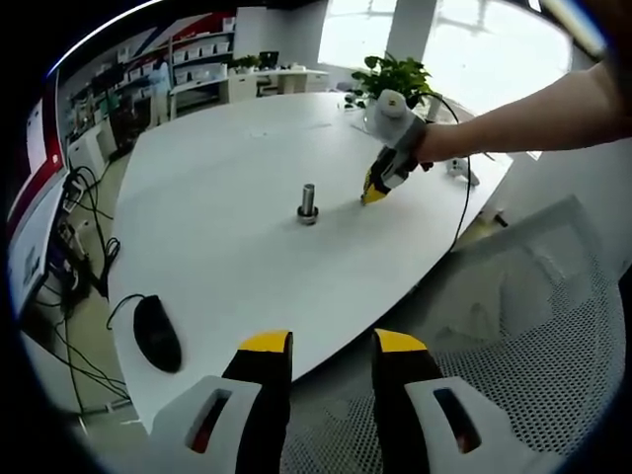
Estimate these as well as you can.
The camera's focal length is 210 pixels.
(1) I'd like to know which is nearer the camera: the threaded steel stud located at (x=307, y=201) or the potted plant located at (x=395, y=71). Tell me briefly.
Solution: The threaded steel stud, it seems.
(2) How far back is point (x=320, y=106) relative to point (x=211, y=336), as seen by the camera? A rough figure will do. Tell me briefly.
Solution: 65 centimetres more distance.
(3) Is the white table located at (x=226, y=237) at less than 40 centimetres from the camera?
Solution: Yes.
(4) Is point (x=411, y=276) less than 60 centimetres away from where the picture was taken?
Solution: Yes.
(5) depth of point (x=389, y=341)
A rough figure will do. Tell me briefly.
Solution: It's roughly 9 centimetres from the lens.
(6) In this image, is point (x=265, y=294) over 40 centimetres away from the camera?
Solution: No.
